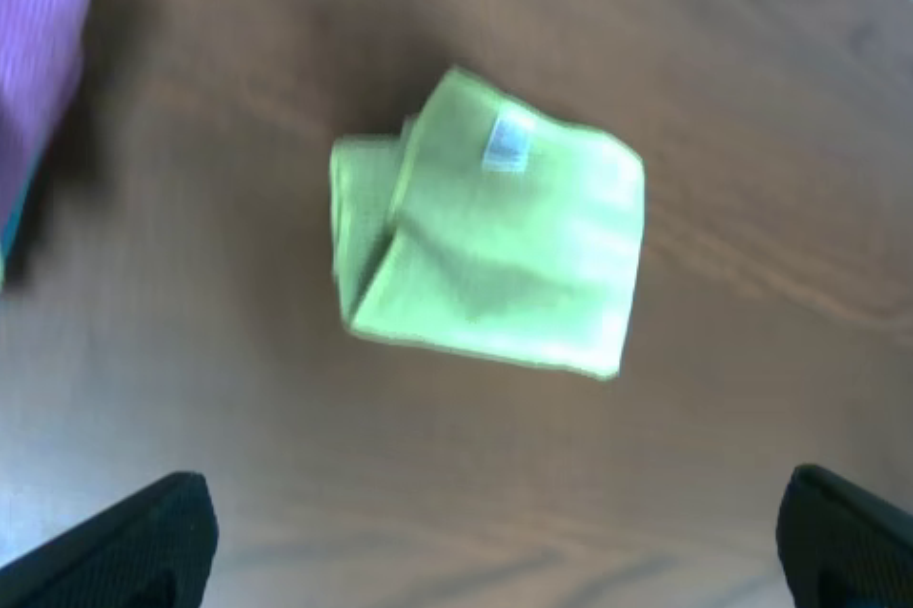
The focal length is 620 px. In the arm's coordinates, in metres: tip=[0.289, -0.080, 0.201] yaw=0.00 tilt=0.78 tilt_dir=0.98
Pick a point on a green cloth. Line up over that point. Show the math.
Green cloth: pixel (486, 231)
Going straight down, the gripper lands at: (255, 421)
Error right in the image ≈ 0.093 m
Error up in the image ≈ 0.089 m
Image right, in the arm's axes = (cos(yaw), sin(yaw)) = (cos(0.00), sin(0.00)) = (1.000, 0.000)
Image up, in the arm's axes = (-sin(yaw), cos(yaw)) = (0.000, 1.000)
Move = error right × image right + error up × image up = 0.093 × (1.000, 0.000) + 0.089 × (0.000, 1.000) = (0.093, 0.089) m
Goal = tip + move = (0.289, -0.080) + (0.093, 0.089) = (0.382, 0.009) m
Distance to move = √(0.093² + 0.089²) = 0.129 m
Lined up before moving (within 0.02 m)? 0.129 ≥ 0.02, so no
